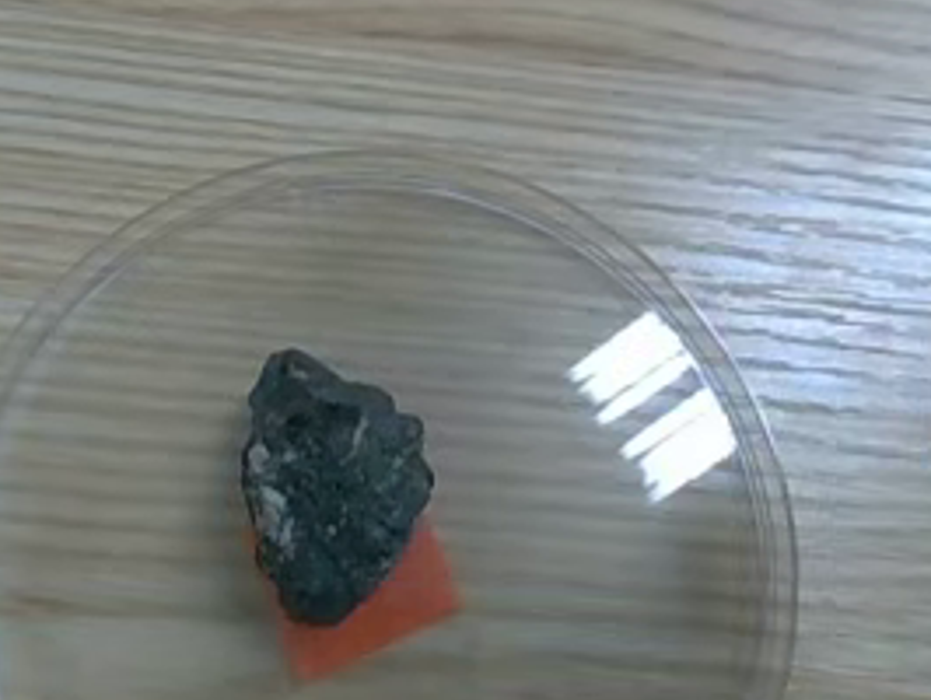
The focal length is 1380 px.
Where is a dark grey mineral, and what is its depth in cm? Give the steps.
Pixel: (337, 481)
Edge pixels: (272, 580), (369, 386)
Apparent size = √((369 - 272)² + (580 - 386)²) = 217 px
Actual size ≈ 2.5 cm
Distance = focal length · actual size / apparent size = 1380 · 2.5 / 217 = 15.9 cm
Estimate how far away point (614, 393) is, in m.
0.17
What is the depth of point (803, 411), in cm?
16.5
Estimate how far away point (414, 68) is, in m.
0.18
